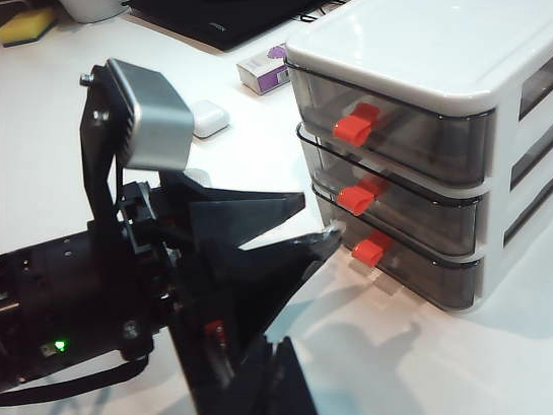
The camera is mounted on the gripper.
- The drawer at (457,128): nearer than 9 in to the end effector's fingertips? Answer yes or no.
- yes
